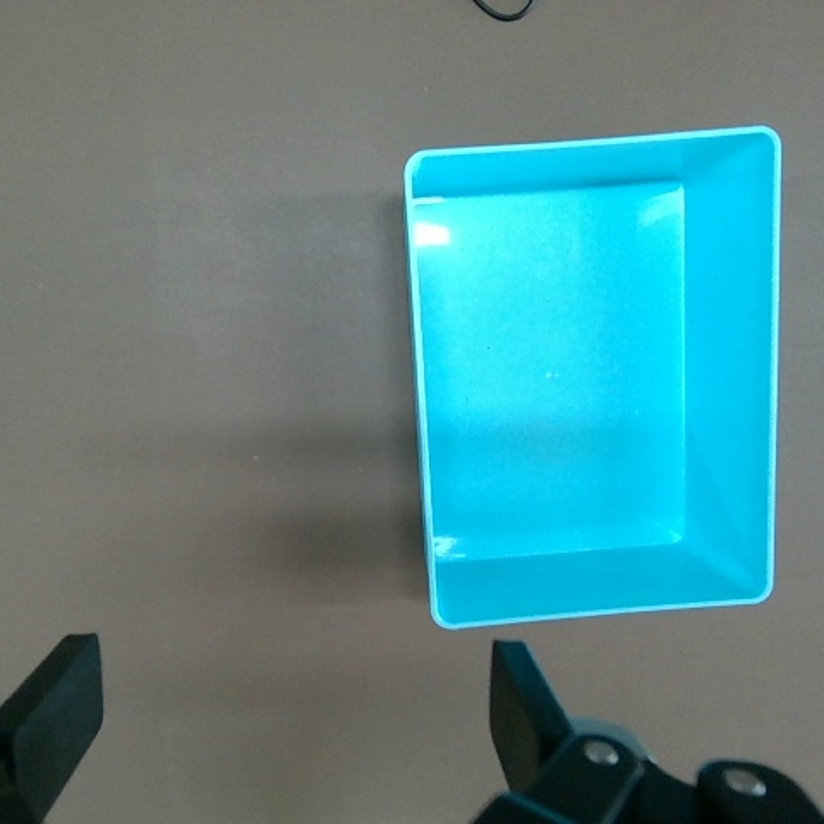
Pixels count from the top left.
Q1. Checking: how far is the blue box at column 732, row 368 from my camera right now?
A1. It's roughly 49.0cm from the lens.

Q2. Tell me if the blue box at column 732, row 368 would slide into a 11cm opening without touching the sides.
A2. No.

